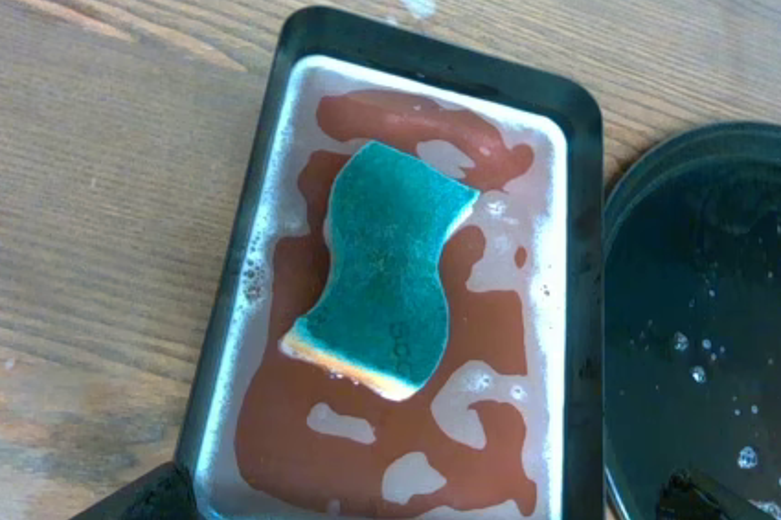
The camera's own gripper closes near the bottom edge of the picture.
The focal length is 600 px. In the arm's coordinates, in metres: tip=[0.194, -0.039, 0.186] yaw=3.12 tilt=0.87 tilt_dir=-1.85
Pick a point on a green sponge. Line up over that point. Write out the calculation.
Green sponge: at (384, 269)
Spot straight below the gripper: (301, 509)
Error right in the image ≈ 0.028 m
Error up in the image ≈ 0.110 m
Image right, in the arm's axes = (cos(yaw), sin(yaw)) = (cos(3.12), sin(3.12)) = (-1.000, 0.022)
Image up, in the arm's axes = (-sin(yaw), cos(yaw)) = (-0.022, -1.000)
Move = error right × image right + error up × image up = 0.028 × (-1.000, 0.022) + 0.110 × (-0.022, -1.000) = (-0.030, -0.109) m
Goal = tip + move = (0.194, -0.039) + (-0.030, -0.109) = (0.164, -0.148) m
Length of the move = √((-0.030)² + (-0.109)²) = 0.113 m
Lined up before the move (within 0.02 m)? 0.113 ≥ 0.02, so no
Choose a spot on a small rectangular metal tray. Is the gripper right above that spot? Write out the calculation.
Small rectangular metal tray: at (250, 322)
Spot straight below the gripper: (301, 509)
Error right in the image ≈ -0.032 m
Error up in the image ≈ 0.083 m
Image right, in the arm's axes = (cos(yaw), sin(yaw)) = (cos(3.12), sin(3.12)) = (-1.000, 0.022)
Image up, in the arm's axes = (-sin(yaw), cos(yaw)) = (-0.022, -1.000)
Move = error right × image right + error up × image up = -0.032 × (-1.000, 0.022) + 0.083 × (-0.022, -1.000) = (0.030, -0.084) m
Goal = tip + move = (0.194, -0.039) + (0.030, -0.084) = (0.224, -0.123) m
Length of the move = √(0.030² + (-0.084)²) = 0.089 m
Lined up (within 0.02 m)? 0.089 ≥ 0.02, so no
